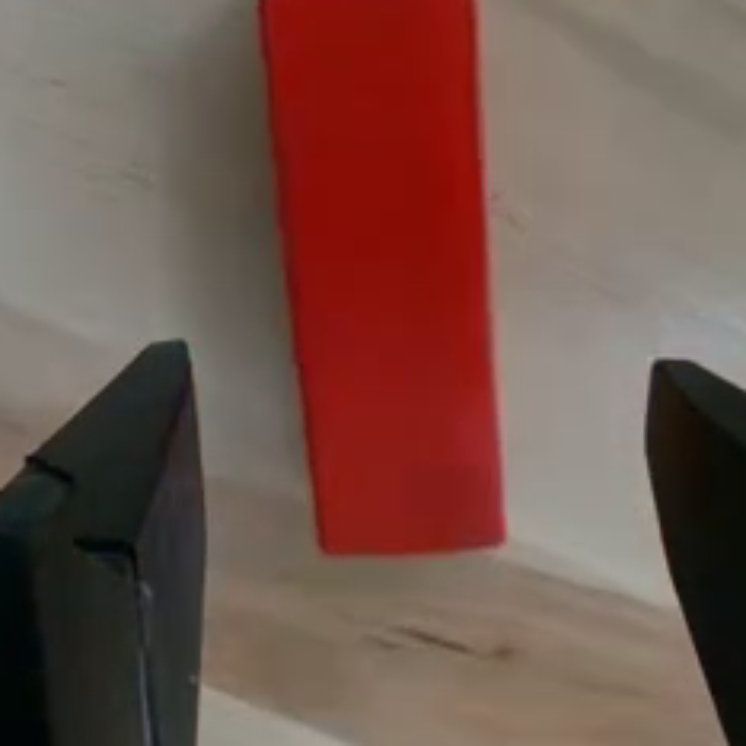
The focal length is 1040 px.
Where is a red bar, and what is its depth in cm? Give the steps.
Position in the image: (365, 14)
Endpoints: (284, 260), (485, 248)
Size in the image = sqrt((485 - 284)**2 + (260 - 248)**2) = 201 px
True size ~ 2.4 cm
Depth = focal length * true size / size in the image = 1040 * 2.4 / 201 = 12.4 cm
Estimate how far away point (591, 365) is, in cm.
14.8
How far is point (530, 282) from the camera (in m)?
0.14
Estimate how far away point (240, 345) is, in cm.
14.6
